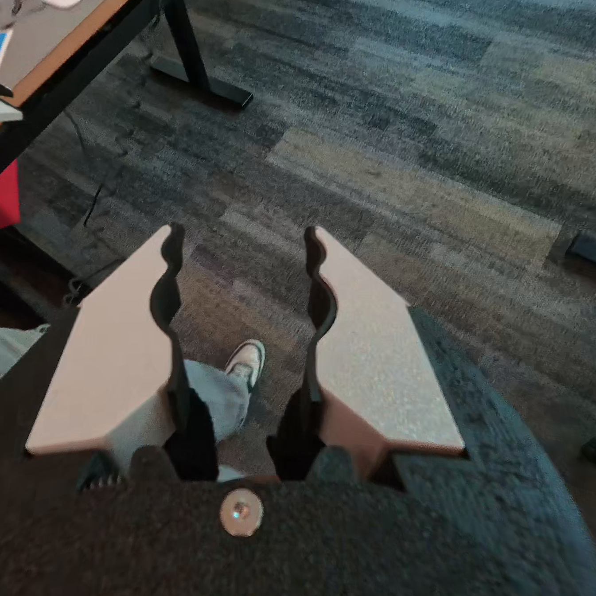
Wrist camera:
> I want to know how far the point at (563, 67) is from the camera. Tell me briefly.
The point at (563, 67) sits about 1.46 m away.
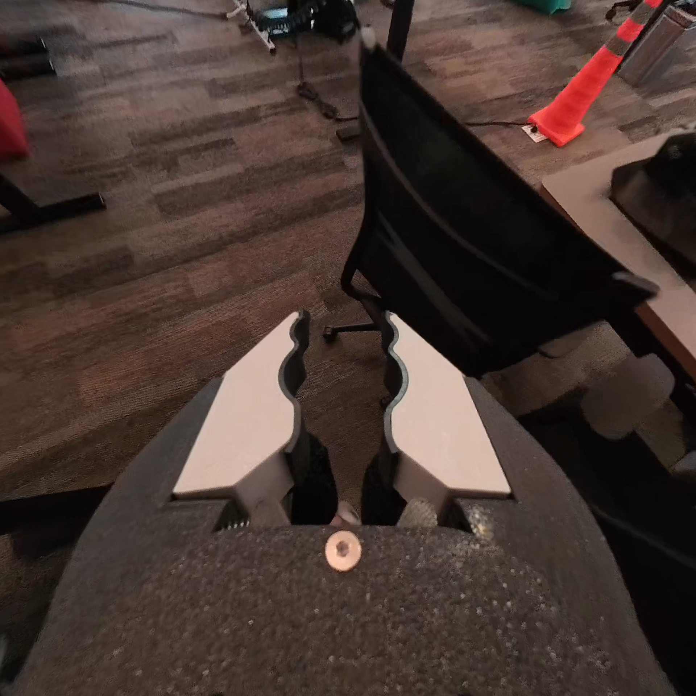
> I want to know how far the point at (183, 464) is from the camera. Tell me briefly.
The point at (183, 464) sits about 0.07 m away.
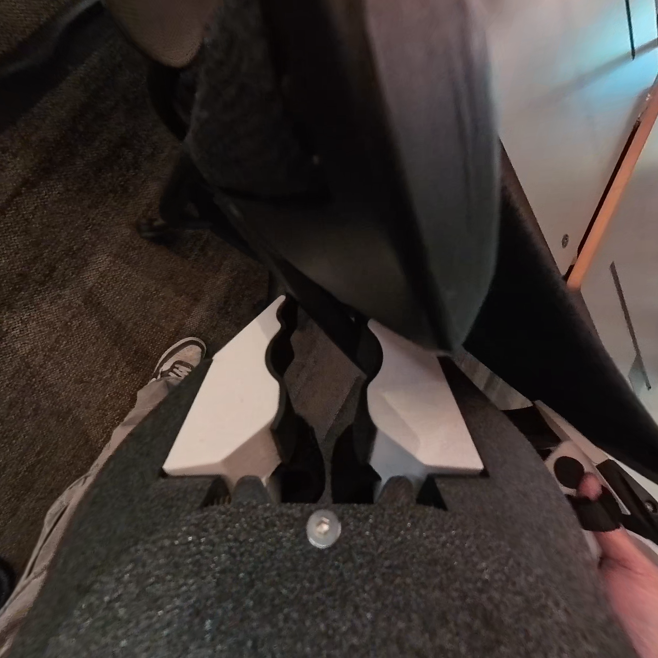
> I want to know how far the point at (308, 373) is from the camera. Tell me briefly.
The point at (308, 373) sits about 1.19 m away.
